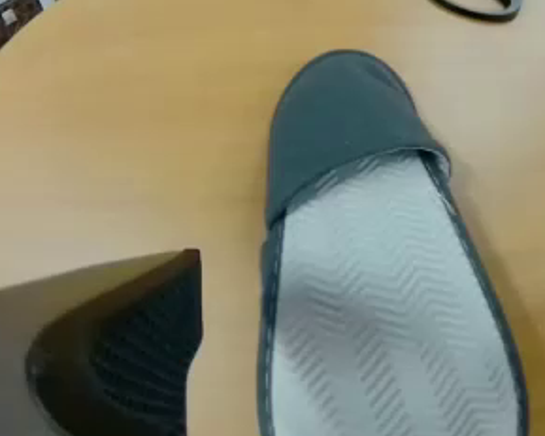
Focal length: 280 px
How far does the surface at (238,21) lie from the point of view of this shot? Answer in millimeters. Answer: Around 290 mm.
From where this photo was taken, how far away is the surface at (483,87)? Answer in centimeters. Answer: Around 19.9 cm.
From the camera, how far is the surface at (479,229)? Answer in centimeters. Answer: Around 16.3 cm.
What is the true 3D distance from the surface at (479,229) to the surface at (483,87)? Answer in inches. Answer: Around 5.9 in.
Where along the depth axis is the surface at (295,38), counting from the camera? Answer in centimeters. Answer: Around 26.4 cm.
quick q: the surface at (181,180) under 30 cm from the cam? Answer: Yes.
